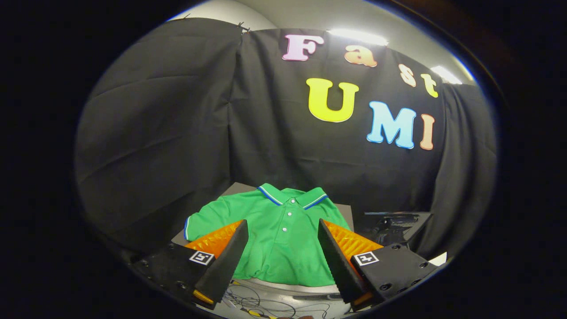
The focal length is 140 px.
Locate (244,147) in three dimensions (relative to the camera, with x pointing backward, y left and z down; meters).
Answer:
(-0.813, 0.255, -0.103)

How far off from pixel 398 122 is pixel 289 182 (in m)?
0.864

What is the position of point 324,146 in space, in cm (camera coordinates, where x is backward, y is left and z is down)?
(-81.9, -21.8, -11.2)

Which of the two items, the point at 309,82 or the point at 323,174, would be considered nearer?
the point at 309,82

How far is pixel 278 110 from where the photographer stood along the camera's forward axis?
758mm

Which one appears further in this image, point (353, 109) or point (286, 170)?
point (286, 170)

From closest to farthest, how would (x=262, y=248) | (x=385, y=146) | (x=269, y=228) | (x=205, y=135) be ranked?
(x=262, y=248) < (x=269, y=228) < (x=205, y=135) < (x=385, y=146)

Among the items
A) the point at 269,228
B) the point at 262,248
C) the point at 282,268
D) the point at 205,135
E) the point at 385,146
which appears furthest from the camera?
the point at 385,146

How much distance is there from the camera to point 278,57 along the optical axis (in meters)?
0.619

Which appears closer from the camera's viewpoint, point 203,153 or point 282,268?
point 282,268

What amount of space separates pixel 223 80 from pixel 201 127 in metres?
0.339

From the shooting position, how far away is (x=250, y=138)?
80.4cm

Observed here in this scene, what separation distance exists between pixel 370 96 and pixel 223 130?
913mm

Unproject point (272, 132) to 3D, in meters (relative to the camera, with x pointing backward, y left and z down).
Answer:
(-0.804, 0.086, -0.203)

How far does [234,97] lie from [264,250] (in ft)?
2.757

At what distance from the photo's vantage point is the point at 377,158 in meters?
0.773

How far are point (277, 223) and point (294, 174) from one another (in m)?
0.655

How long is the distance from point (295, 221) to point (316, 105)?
0.718 metres

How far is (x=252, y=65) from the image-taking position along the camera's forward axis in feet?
2.076

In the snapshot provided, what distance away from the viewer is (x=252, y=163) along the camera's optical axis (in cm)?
85.8

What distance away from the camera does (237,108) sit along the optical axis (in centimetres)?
73.2

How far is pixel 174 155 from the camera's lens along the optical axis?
1.674 ft

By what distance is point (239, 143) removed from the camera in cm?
79.9
